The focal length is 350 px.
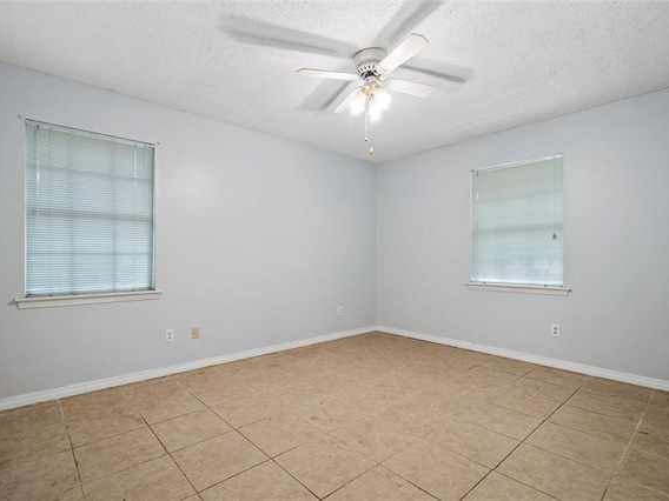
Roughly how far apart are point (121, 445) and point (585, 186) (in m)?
4.46

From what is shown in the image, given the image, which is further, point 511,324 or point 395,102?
point 511,324

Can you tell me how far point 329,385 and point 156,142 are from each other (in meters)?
2.80

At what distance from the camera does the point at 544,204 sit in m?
3.83

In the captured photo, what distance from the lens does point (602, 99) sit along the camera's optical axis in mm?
3339

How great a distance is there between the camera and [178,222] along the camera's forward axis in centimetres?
339

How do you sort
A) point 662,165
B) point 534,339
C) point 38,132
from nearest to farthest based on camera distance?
point 38,132, point 662,165, point 534,339

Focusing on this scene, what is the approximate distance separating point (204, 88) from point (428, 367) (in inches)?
135

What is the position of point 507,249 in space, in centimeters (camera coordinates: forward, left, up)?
(411, -199, 1)

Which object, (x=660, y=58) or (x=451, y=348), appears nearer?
(x=660, y=58)

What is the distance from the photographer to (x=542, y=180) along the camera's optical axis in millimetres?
3853

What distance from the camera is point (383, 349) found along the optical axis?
4296mm

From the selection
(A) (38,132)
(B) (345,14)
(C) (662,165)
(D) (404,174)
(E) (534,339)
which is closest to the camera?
(B) (345,14)

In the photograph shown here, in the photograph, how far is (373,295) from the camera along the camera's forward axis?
213 inches

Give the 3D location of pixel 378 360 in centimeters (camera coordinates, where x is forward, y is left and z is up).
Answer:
(386, -48, -122)

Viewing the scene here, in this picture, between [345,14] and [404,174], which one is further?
[404,174]

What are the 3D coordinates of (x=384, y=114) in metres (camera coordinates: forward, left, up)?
(3.59, -0.51, 1.40)

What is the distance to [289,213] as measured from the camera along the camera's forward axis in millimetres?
4352

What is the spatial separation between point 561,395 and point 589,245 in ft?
4.97

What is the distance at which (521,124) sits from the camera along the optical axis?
392 cm

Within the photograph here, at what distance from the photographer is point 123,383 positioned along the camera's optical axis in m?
2.98

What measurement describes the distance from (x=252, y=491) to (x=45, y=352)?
2155 millimetres

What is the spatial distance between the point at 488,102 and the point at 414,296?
8.63 feet
